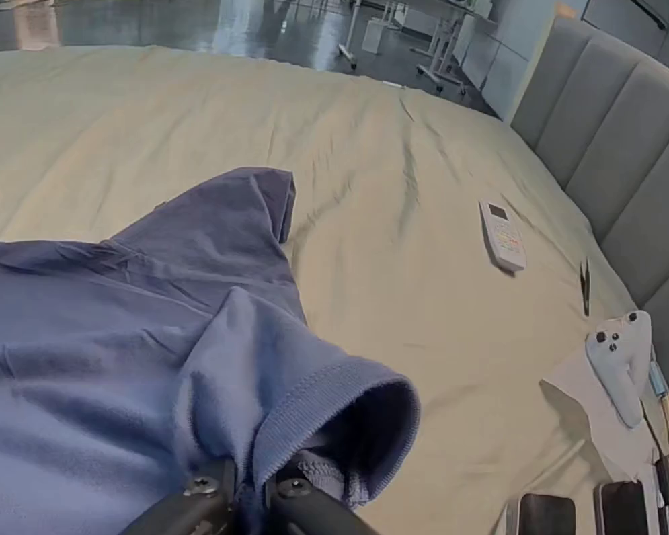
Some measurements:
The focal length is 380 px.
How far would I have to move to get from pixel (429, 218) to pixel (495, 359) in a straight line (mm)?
204 mm
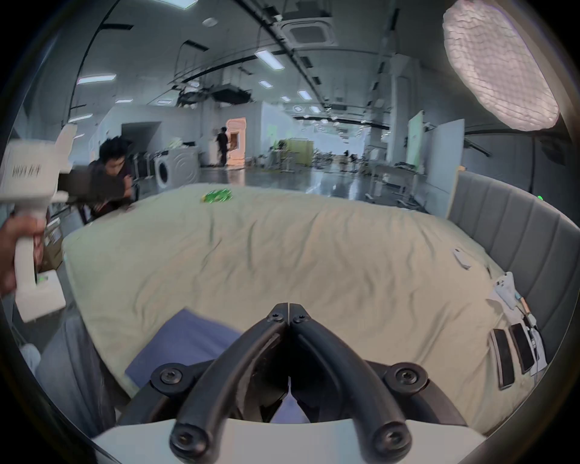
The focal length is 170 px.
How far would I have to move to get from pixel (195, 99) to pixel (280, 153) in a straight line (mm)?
4587 mm
